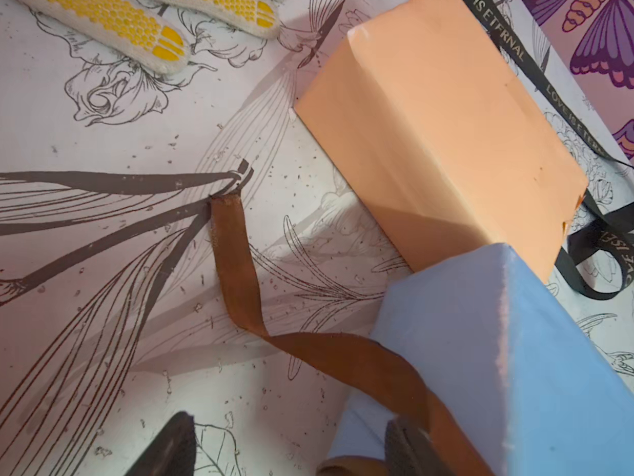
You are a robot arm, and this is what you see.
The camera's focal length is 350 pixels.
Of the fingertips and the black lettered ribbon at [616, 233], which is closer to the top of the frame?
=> The black lettered ribbon at [616, 233]
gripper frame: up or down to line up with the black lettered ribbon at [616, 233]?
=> Down
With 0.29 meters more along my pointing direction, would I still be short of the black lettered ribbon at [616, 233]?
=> No
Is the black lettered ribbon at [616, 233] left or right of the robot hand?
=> Right
